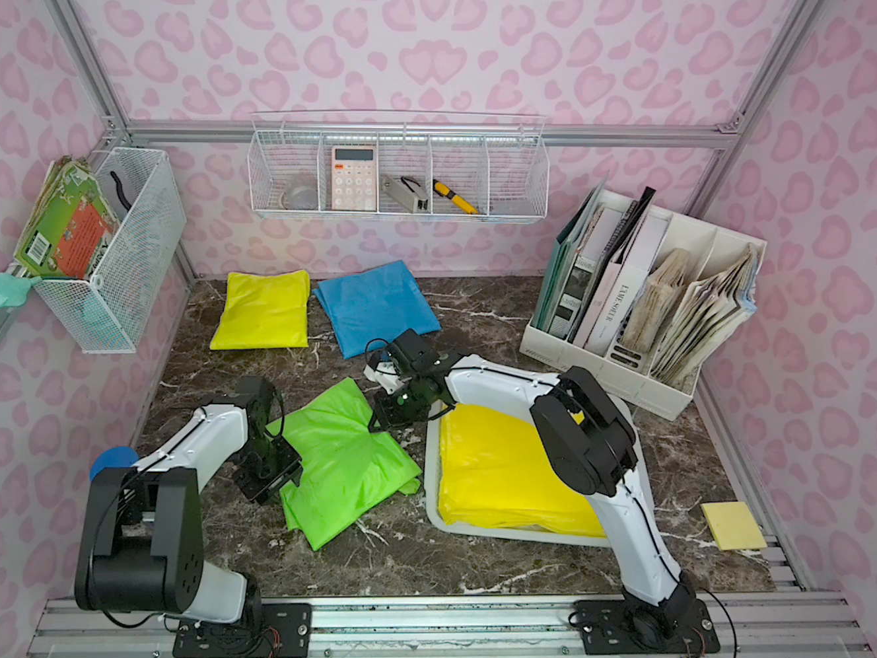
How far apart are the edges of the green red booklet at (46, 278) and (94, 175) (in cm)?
17.7
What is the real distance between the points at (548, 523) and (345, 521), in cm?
33.3
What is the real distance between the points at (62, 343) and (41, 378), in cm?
6.5
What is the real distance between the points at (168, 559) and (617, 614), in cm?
66.8
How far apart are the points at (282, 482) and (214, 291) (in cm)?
59.1
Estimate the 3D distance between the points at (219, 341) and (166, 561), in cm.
68.0
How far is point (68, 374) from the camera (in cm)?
84.1
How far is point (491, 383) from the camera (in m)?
0.673
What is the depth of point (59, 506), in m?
0.813
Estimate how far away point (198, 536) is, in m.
0.478
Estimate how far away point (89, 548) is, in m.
0.443
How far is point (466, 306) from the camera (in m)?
1.170
